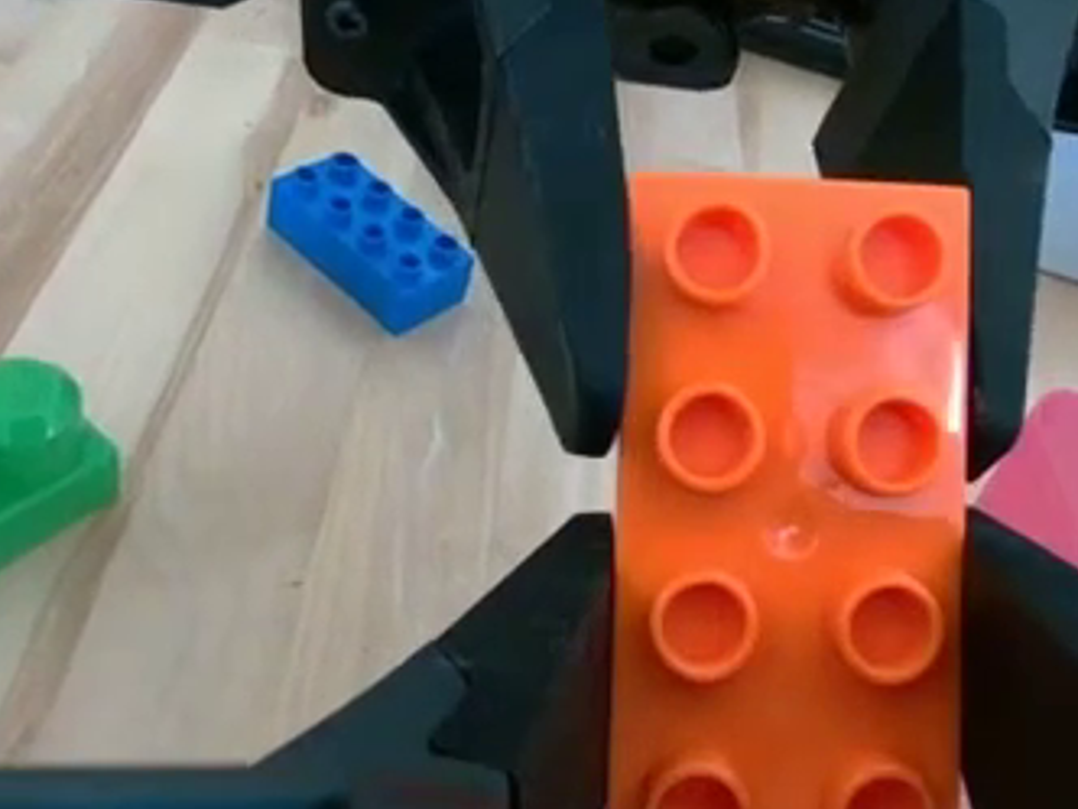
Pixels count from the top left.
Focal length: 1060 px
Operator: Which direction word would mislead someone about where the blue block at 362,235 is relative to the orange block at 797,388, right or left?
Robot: Right.
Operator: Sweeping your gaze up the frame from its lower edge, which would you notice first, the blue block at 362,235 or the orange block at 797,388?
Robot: The orange block.
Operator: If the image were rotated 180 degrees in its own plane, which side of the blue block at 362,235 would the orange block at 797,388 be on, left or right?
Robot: Left.
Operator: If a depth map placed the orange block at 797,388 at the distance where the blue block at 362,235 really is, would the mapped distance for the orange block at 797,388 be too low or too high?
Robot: Too high.
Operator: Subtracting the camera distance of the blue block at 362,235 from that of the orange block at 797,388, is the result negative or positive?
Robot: Negative.
